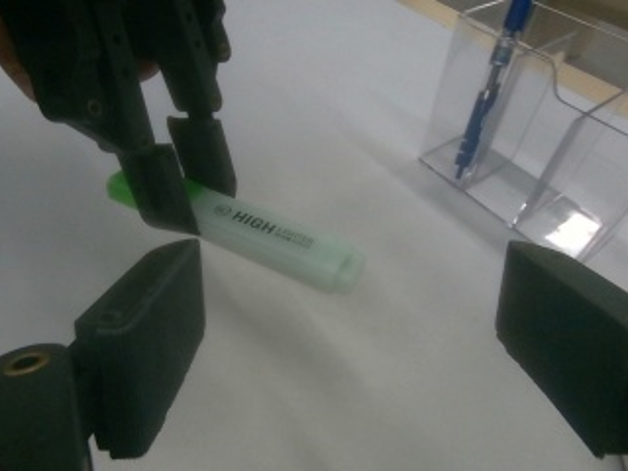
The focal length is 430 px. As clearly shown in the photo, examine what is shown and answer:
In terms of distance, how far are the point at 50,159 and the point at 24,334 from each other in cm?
13.5

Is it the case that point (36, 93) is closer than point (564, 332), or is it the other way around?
point (564, 332)

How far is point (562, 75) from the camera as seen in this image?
0.257 meters

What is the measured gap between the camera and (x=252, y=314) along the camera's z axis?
21.9cm

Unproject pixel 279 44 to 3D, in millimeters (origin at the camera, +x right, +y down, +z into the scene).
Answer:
(-34, -188, 418)

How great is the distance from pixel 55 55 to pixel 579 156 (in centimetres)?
22.9

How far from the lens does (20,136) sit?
300 millimetres

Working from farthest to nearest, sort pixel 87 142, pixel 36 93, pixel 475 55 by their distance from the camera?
pixel 87 142, pixel 475 55, pixel 36 93

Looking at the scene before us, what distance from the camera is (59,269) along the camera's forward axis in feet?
0.752

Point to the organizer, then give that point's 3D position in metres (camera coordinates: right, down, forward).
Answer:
[603,126], at (0.136, -0.051, 0.200)

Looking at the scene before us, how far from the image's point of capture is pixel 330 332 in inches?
8.46

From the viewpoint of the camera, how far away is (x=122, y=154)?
0.150 meters

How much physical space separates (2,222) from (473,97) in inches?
11.25

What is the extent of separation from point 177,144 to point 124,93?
0.178ft

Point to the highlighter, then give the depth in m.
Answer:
[283,242], 0.173 m

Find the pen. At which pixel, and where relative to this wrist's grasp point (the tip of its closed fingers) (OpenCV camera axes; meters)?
[489, 89], offset (0.090, -0.088, 0.126)

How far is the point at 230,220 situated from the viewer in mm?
180

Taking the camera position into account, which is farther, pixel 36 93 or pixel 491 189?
pixel 491 189

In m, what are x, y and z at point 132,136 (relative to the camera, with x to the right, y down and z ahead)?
(-0.061, -0.033, 0.142)

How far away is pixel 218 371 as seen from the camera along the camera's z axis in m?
0.198
